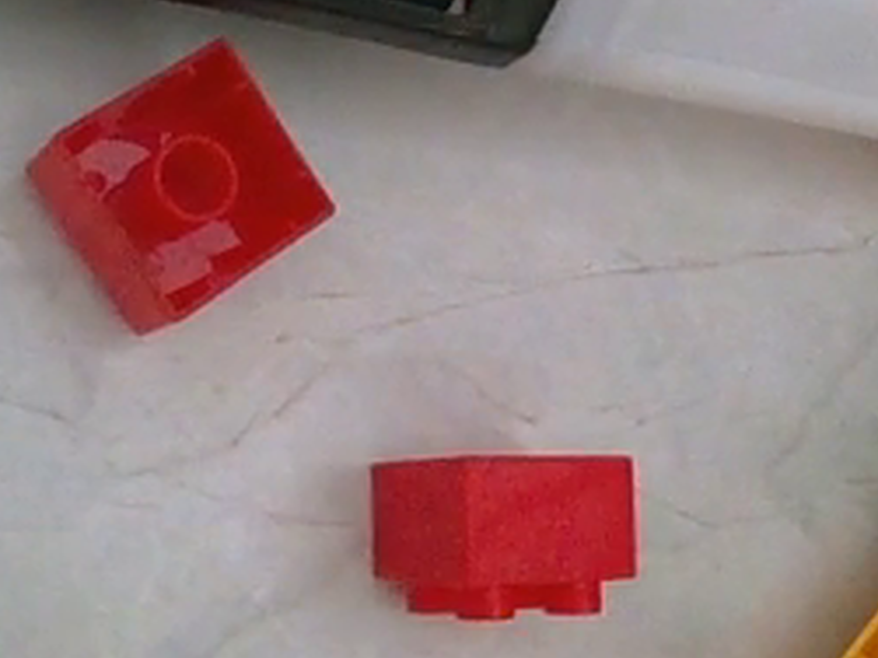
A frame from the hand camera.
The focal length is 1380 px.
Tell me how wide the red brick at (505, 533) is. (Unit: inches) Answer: 1.0
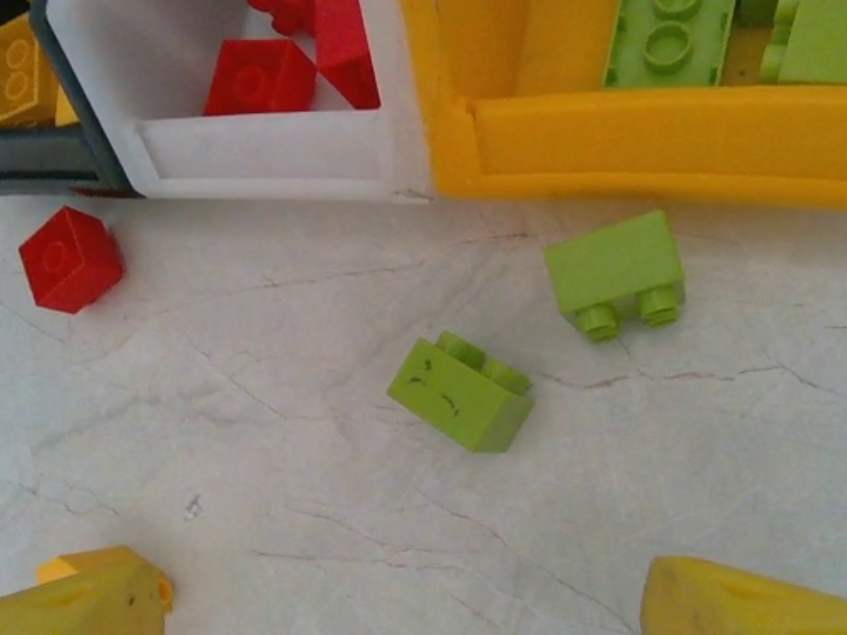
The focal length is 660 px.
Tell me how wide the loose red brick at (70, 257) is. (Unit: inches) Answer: 1.6
